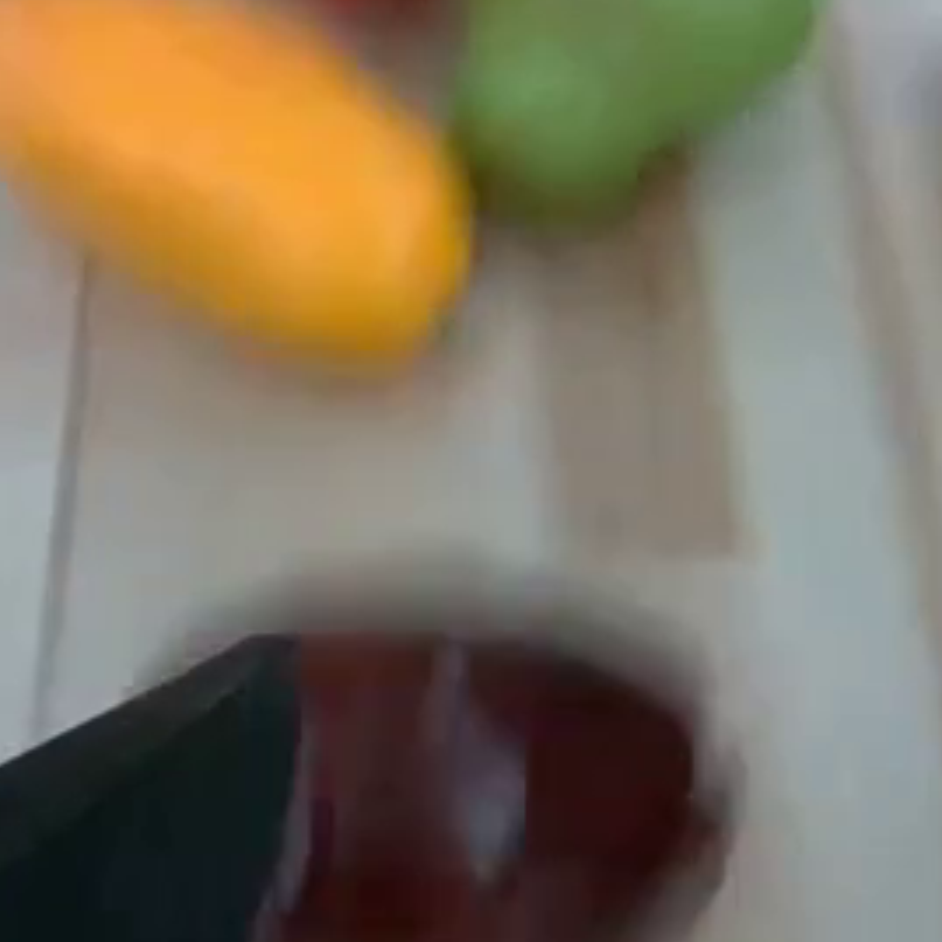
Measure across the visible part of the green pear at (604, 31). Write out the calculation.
Actual span ≈ 6.9 cm
Opposite edges: (467, 31), (810, 31)
Apparent span = 810 - 467 = 343 px
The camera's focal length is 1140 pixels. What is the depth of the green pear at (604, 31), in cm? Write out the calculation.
Depth = focal length · actual span / apparent span = 1140 · 6.9 / 343 = 22.9 cm
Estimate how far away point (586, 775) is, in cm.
16.7
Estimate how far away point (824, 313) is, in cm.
25.5
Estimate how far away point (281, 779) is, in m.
0.100
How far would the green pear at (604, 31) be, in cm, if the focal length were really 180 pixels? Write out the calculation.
Depth = focal length · actual span / apparent span = 180 · 6.9 / 343 = 3.6 cm
